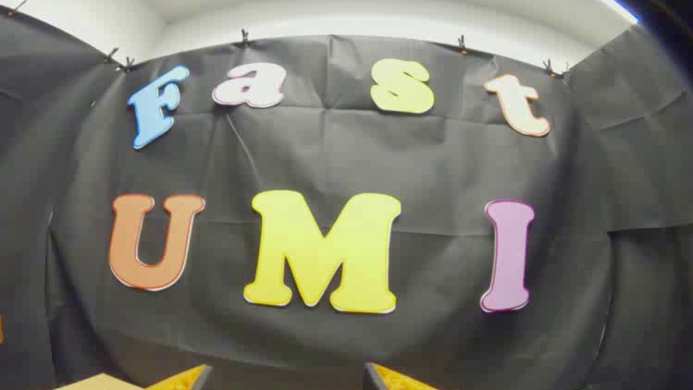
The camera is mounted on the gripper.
From where the picture was taken, point (125, 334) is about 54 cm away.
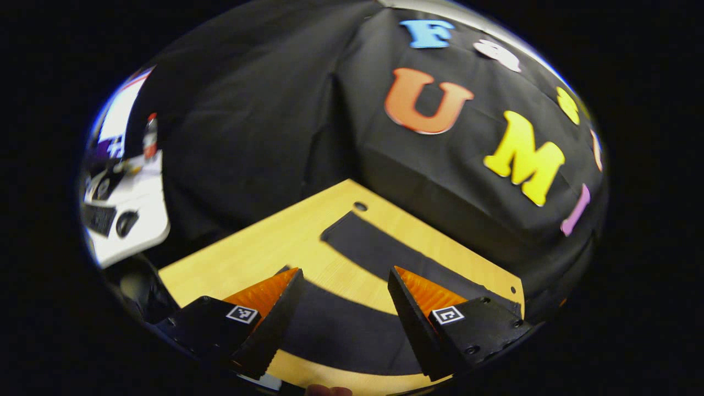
From where the picture was taken, point (328, 201) is about 57 cm away.
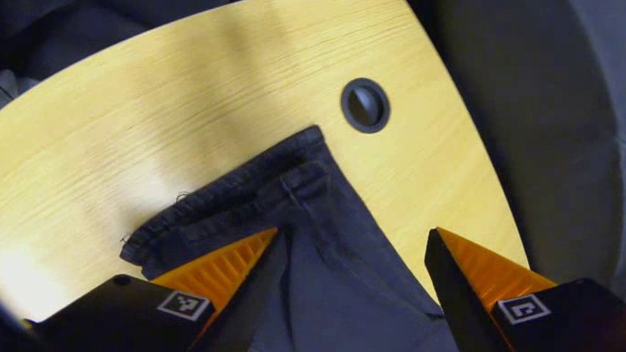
From where the picture was taken, the jeans at (338, 298) is about 23 cm away.
